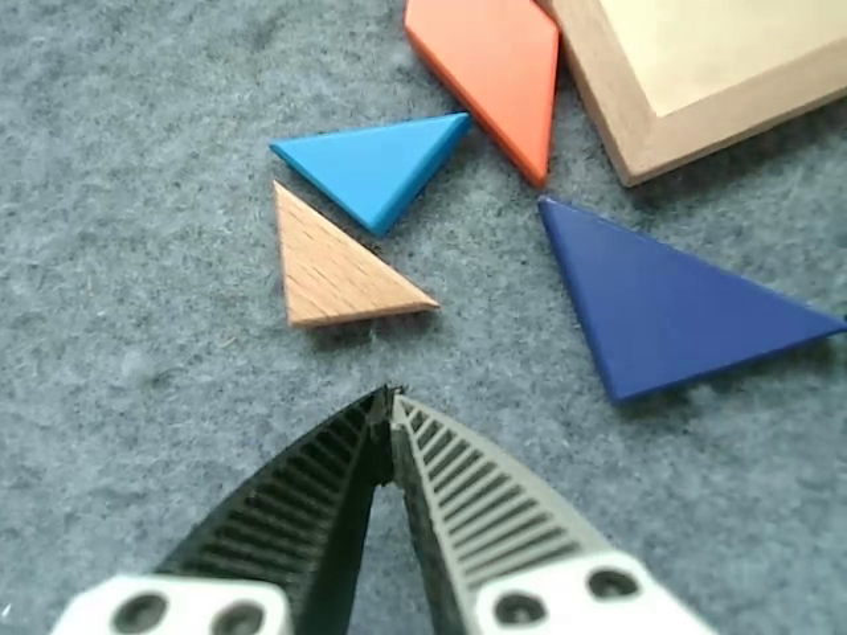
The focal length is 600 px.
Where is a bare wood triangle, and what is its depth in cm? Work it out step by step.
Pixel: (332, 265)
Edges: (295, 325), (357, 242)
Size in the image = √((357 - 295)² + (325 - 242)²) = 104 px
Real size ≈ 2.3 cm
Distance = focal length × real size / size in the image = 600 × 2.3 / 104 = 13.3 cm
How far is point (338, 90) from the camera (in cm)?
14.8
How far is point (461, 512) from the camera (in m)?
0.089
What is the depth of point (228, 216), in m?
0.150
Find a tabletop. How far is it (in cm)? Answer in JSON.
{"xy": [121, 332], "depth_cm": 15.1}
